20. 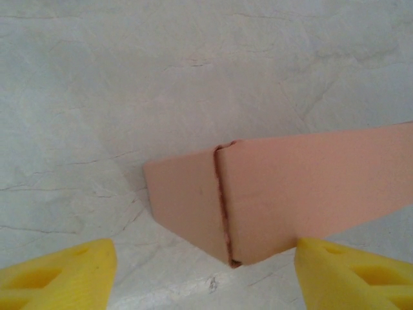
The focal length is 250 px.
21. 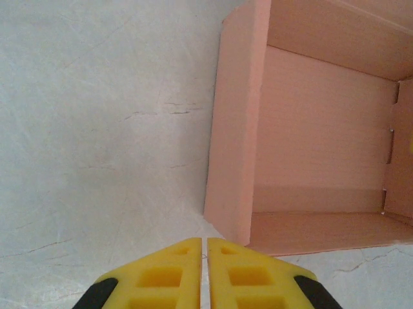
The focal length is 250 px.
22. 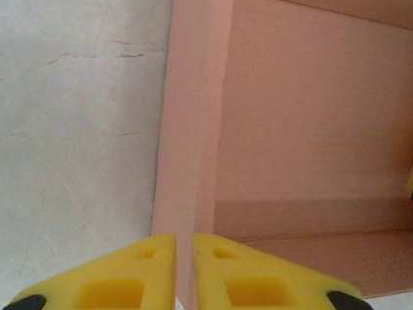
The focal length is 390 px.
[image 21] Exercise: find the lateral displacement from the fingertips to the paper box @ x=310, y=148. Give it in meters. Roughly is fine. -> 0.07 m right.
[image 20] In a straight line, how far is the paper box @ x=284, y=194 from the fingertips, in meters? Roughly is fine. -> 0.04 m.
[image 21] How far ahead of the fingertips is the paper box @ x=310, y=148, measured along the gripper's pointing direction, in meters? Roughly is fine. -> 0.08 m.
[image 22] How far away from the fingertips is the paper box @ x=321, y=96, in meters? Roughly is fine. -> 0.09 m.
